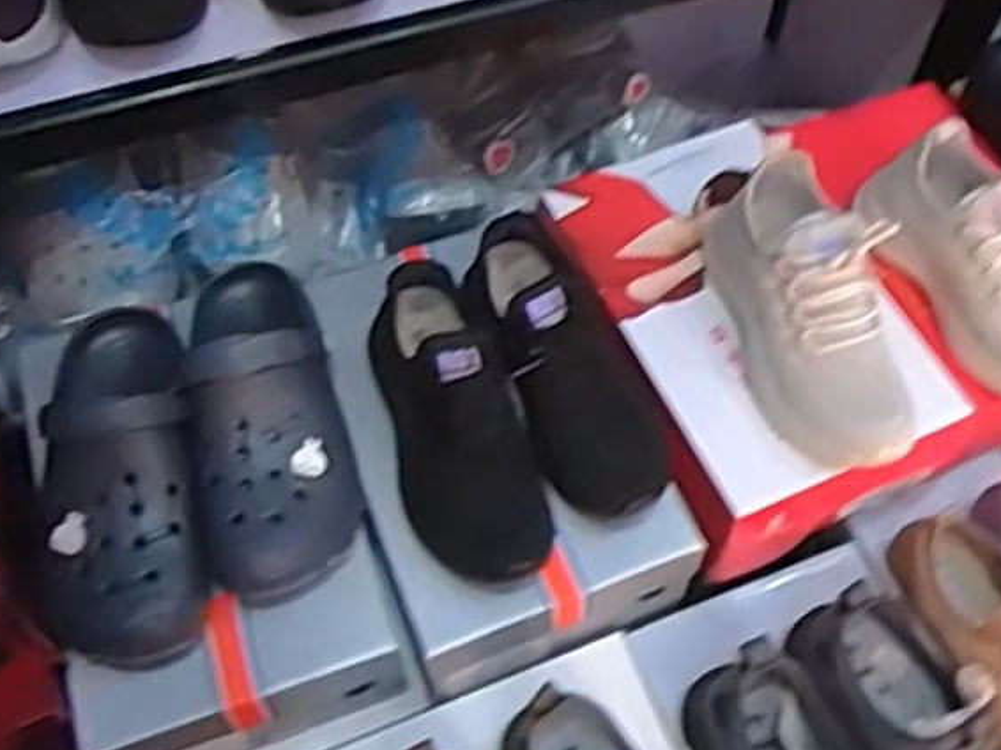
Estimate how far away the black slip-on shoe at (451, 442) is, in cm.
75.4
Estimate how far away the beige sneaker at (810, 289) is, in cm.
78.3
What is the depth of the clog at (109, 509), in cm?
74.2
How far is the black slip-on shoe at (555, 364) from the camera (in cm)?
78.2
